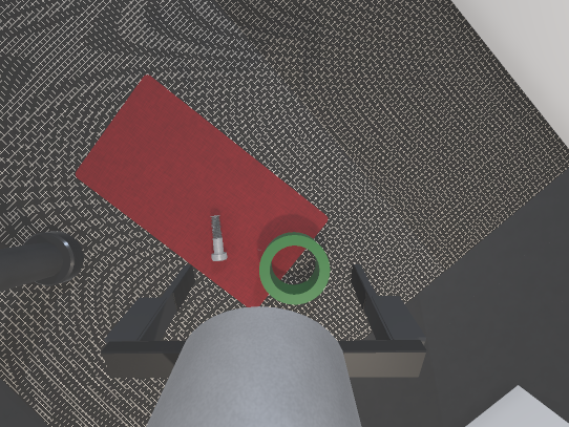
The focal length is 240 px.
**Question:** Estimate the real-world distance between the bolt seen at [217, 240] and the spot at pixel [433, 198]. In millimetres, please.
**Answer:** 367 mm

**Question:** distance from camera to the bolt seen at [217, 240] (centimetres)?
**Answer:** 38.8 cm

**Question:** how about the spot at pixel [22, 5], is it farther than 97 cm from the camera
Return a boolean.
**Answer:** False

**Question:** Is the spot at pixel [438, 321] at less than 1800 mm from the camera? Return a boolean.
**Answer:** True

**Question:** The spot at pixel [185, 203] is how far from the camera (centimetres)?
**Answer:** 40.8 cm

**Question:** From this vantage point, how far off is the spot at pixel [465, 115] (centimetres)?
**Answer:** 40.4 cm

